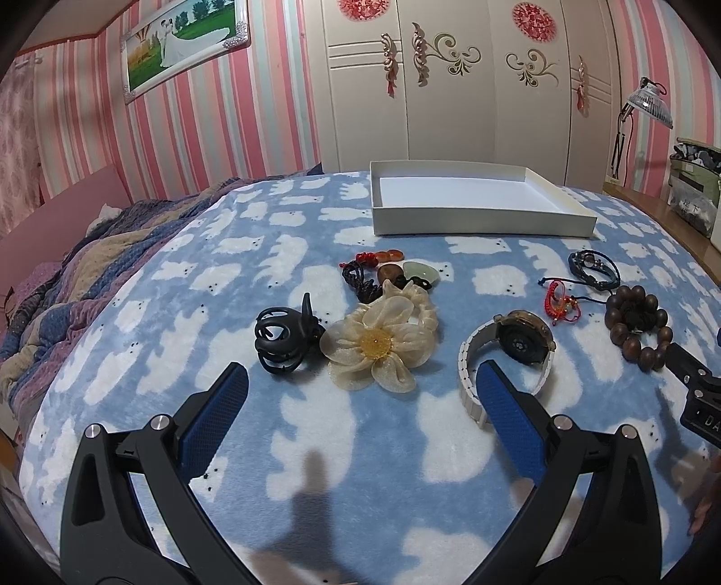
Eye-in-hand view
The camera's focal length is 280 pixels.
If the image is cropped to the columns between its right edge and the watch at [524, 336]'s center, is the cream fabric flower at [374, 344]'s center inside the crop?
No
If you number the objects in this photo along a horizontal line so that the cream fabric flower at [374, 344] gets a smaller number than the watch at [524, 336], do you start counting from the right or left?
Left
If two balls were rolled at equal speed straight from the camera, one to the wardrobe at [422, 80] and one to the cream fabric flower at [374, 344], which object would be hit later, the wardrobe at [422, 80] or the cream fabric flower at [374, 344]?
The wardrobe
